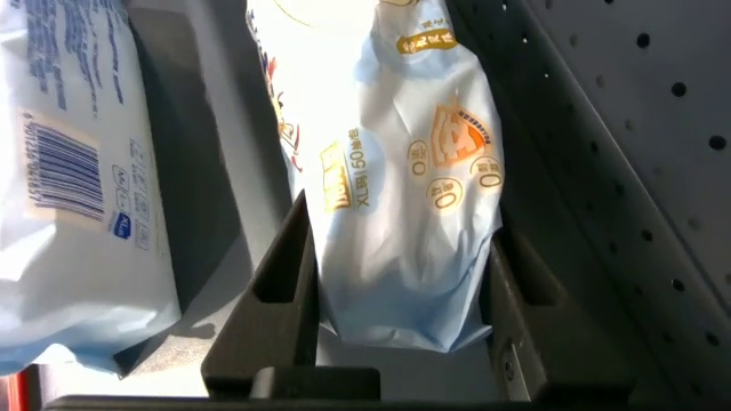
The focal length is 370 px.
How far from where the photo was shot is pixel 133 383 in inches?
6.86

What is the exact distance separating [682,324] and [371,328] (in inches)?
6.35

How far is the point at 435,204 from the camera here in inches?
3.90

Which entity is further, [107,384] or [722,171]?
[107,384]

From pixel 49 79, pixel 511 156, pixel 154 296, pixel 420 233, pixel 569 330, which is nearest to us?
pixel 569 330

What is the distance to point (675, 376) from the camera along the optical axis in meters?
0.18

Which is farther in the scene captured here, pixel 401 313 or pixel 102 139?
pixel 102 139

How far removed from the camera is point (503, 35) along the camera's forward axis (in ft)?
0.74

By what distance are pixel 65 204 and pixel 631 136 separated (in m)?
0.22

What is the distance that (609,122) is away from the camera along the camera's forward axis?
17.7 cm

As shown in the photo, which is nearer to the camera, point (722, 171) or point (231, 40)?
point (722, 171)

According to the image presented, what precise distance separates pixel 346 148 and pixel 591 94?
148 millimetres

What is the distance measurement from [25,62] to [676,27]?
224mm

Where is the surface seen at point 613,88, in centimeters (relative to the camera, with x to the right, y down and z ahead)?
(11.4, -5.3, 16.9)

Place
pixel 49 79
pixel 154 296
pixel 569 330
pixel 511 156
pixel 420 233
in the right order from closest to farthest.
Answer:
pixel 569 330 < pixel 420 233 < pixel 49 79 < pixel 154 296 < pixel 511 156

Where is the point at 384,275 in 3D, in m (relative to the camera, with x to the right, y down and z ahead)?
(0.006, 0.019, 0.101)

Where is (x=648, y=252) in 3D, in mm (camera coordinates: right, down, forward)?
(137, 23, 178)

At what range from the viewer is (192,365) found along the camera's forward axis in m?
0.18

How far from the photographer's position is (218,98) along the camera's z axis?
0.734 feet

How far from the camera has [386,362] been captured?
18.1cm

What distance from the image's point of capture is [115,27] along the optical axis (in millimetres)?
173

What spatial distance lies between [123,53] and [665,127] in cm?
24.1

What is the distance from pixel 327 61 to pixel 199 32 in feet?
0.58
